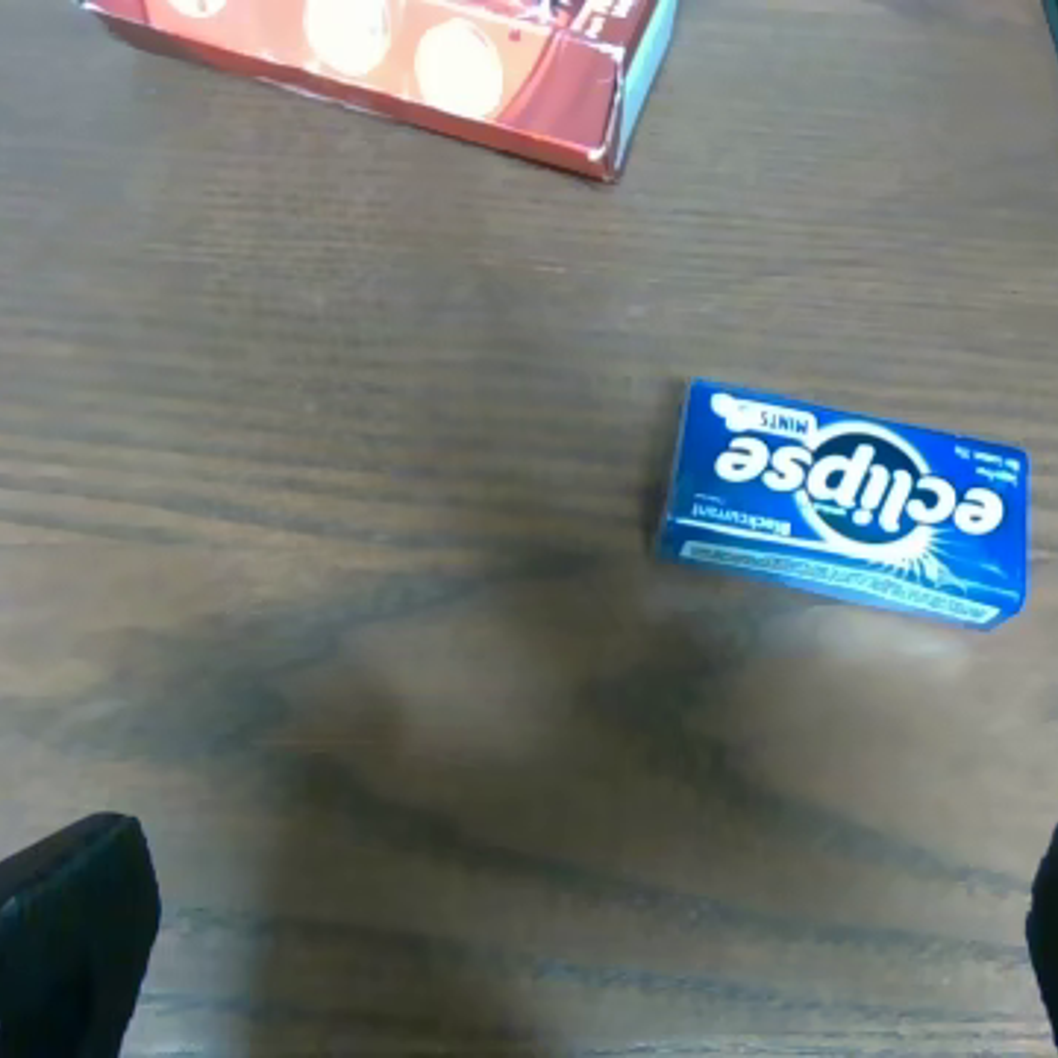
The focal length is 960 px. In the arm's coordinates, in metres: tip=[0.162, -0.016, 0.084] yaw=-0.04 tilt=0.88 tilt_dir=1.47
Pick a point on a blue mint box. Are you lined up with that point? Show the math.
Blue mint box: at (844, 501)
Going straight down, the gripper lands at: (540, 912)
Offset right in the picture: about 0.060 m
Offset up in the picture: about 0.079 m
Picture right, in the arm's axes = (cos(yaw), sin(yaw)) = (cos(-0.04), sin(-0.04)) = (0.999, -0.040)
Picture up, in the arm's axes = (-sin(yaw), cos(yaw)) = (0.040, 0.999)
Move = offset right * picture right + offset up * picture up = 0.060 * (0.999, -0.040) + 0.079 * (0.040, 0.999) = (0.063, 0.077) m
Target = tip + move = (0.162, -0.016) + (0.063, 0.077) = (0.225, 0.061) m
Distance to move = sqrt(0.063^2 + 0.077^2) = 0.099 m
Lined up (within 0.02 m)? 0.099 >= 0.02, so no
